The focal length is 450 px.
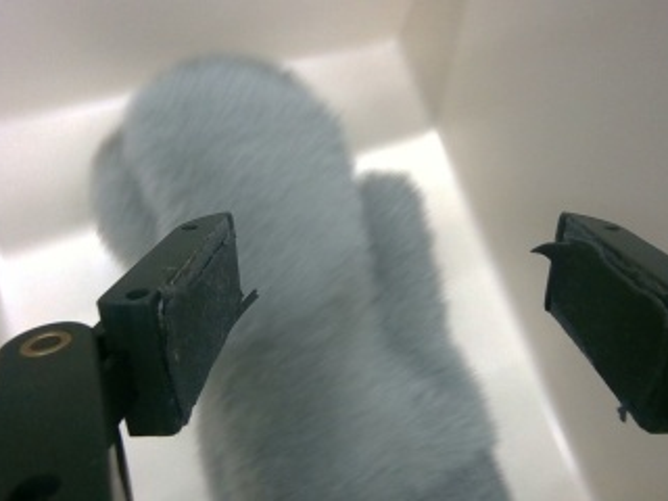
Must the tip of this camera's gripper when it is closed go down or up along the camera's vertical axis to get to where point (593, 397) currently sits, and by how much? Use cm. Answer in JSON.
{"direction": "down", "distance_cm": 6.6}

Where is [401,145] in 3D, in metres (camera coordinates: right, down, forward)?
(0.036, -0.056, 0.240)

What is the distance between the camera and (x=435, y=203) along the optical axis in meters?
0.234

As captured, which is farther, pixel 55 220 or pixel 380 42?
pixel 380 42

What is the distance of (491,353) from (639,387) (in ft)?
0.482

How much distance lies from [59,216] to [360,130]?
144mm

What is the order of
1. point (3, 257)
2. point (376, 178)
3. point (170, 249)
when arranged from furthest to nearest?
point (376, 178), point (3, 257), point (170, 249)

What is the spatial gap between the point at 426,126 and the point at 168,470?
0.671 feet

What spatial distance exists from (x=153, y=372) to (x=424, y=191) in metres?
0.184

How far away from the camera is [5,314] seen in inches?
7.28

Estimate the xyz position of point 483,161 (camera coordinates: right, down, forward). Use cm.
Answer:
(7.7, -4.6, 22.9)

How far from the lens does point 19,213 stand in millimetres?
195

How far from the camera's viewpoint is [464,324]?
0.220 meters

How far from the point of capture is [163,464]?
7.40 inches

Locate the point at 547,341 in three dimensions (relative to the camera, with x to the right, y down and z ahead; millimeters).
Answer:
(104, 44, 214)

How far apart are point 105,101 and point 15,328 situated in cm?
10.7

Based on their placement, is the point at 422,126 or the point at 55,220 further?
the point at 422,126

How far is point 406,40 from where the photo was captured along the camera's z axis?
0.822 ft

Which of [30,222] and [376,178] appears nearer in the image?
[30,222]

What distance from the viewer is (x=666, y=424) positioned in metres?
0.073

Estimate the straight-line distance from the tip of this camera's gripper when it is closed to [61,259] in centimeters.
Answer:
15.3

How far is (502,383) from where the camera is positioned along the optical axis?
0.705 ft

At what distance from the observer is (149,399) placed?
78 mm

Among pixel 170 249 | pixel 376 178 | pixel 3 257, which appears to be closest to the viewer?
pixel 170 249

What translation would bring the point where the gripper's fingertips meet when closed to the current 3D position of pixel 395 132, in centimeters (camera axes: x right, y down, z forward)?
(1.6, -6.5, 13.1)

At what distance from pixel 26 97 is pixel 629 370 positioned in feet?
0.796

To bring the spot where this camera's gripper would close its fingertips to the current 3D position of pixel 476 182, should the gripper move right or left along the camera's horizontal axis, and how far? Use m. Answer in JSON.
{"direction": "right", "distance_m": 0.057}
